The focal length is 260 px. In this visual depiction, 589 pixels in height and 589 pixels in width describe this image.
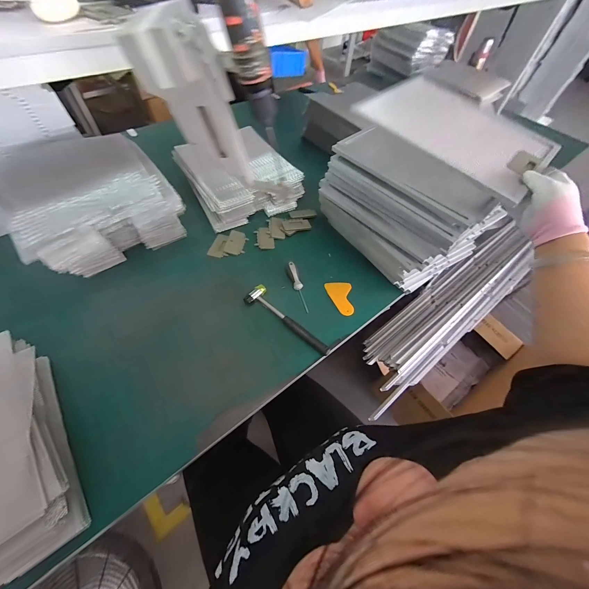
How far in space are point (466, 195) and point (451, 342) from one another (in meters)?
0.50

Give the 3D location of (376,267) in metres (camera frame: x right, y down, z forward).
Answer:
(0.223, -0.074, 0.713)

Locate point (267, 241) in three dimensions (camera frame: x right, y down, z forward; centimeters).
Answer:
(-7.7, -15.3, 77.0)

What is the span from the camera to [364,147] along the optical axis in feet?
1.81

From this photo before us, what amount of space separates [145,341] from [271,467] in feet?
1.46

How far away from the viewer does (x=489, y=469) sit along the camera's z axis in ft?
0.39

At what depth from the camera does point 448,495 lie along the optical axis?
12.2 cm

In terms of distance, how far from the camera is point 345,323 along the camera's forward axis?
0.71 m

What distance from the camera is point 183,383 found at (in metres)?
0.65

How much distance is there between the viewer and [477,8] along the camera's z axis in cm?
121.1

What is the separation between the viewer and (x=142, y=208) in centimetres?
54.3

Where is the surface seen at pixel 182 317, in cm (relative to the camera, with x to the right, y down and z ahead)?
(-29.3, 6.1, 69.1)

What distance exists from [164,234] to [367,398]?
97.7 cm

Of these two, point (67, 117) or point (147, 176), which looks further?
point (67, 117)

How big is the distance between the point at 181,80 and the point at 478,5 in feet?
5.71

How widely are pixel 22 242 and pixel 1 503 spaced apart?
0.41m

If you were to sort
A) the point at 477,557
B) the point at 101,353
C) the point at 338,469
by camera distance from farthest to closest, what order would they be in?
the point at 101,353 → the point at 338,469 → the point at 477,557

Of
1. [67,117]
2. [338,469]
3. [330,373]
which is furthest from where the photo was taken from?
[330,373]

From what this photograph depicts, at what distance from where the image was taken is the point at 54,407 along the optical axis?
0.49 meters

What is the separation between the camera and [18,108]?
647 millimetres

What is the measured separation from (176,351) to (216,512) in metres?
0.38

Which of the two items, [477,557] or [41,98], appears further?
[41,98]

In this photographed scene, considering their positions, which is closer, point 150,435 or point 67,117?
point 150,435
